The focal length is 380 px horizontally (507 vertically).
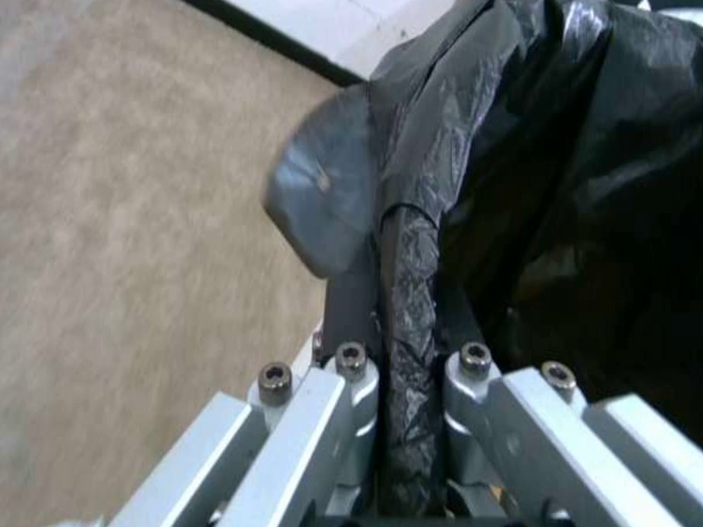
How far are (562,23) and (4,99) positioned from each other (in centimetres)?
83.2

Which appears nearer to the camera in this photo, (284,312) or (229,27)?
(284,312)

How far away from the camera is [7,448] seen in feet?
1.372

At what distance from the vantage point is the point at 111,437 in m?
0.467

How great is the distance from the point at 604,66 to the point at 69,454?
1.868 feet

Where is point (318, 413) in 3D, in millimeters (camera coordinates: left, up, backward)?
(6, -22, -75)

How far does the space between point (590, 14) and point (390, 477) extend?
14.7cm

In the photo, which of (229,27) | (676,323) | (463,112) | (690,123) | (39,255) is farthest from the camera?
(229,27)

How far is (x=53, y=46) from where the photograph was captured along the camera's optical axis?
73.3 centimetres

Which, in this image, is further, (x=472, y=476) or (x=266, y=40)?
(x=266, y=40)

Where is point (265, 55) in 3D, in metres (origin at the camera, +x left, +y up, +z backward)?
(0.244, 0.447, -1.082)

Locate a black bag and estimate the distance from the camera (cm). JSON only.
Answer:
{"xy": [588, 183], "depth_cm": 17.0}

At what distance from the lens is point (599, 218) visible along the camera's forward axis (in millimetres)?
175

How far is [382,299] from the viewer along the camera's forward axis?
0.105 m

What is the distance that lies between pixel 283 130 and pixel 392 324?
0.906m

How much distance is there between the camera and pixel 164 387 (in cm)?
52.4

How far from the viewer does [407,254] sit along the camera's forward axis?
101mm

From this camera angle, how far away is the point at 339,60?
1150 millimetres
